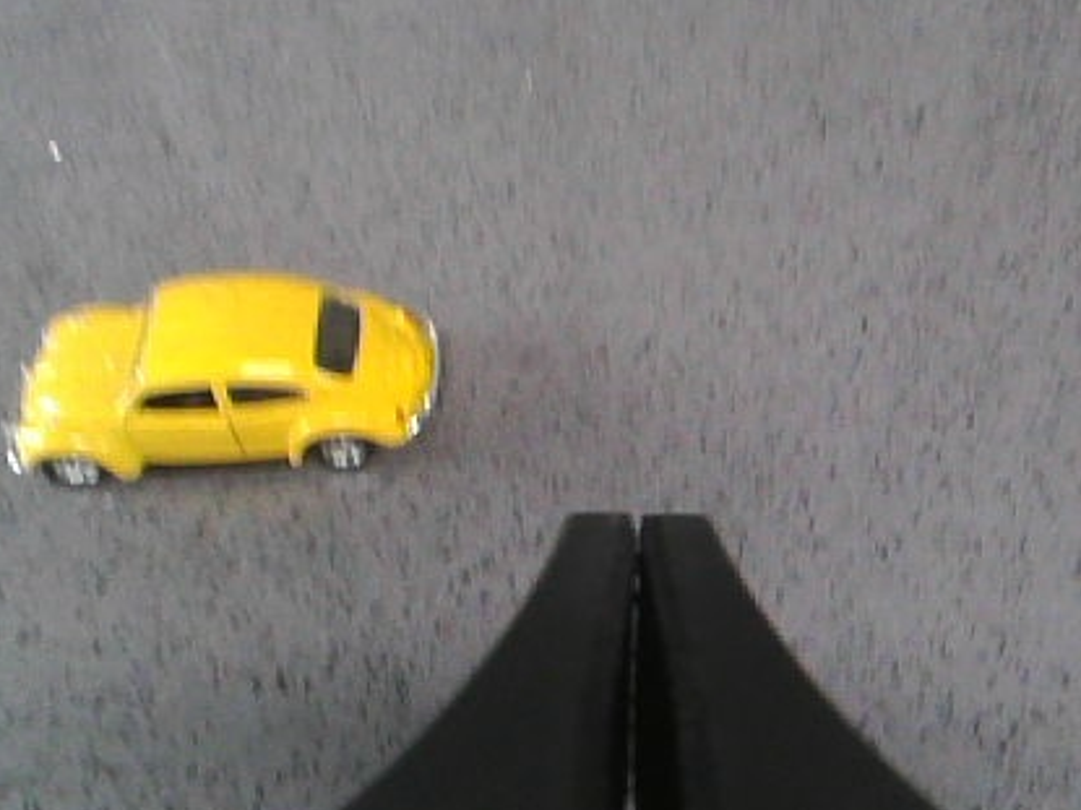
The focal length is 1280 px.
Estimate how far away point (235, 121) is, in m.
0.43
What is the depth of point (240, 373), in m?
0.32
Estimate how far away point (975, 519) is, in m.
0.32
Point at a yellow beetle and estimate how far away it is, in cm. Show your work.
Location: (235, 365)
Opposite edges: (24, 387), (437, 362)
Size in pixels = √((437 - 24)² + (387 - 362)²) = 414 px
True size ≈ 10.6 cm
Depth = focal length × true size / size in pixels = 1280 × 10.6 / 414 = 32.8 cm
